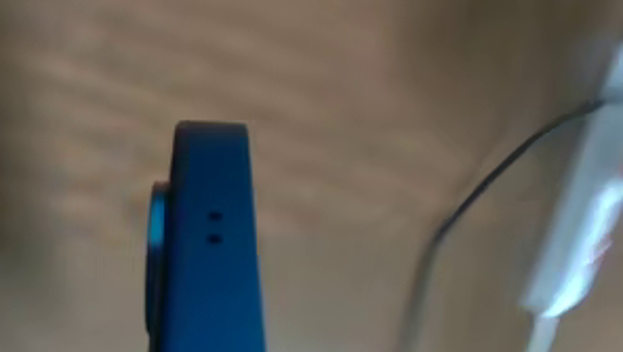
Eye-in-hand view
the surface at (308,72) distance from lens ... 0.27 m
depth at the surface at (331,104) ... 0.29 m
shallower of the surface at (411,338) and the surface at (232,283) ... The surface at (232,283)
the surface at (135,133) distance from viewpoint ... 0.21 m
farther target (the surface at (95,315), the surface at (219,161)) ... The surface at (95,315)
